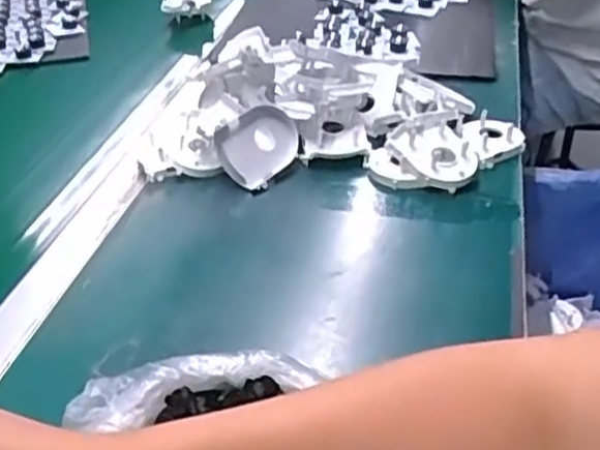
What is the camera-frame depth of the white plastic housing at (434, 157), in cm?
69.2
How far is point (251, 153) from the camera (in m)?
0.68
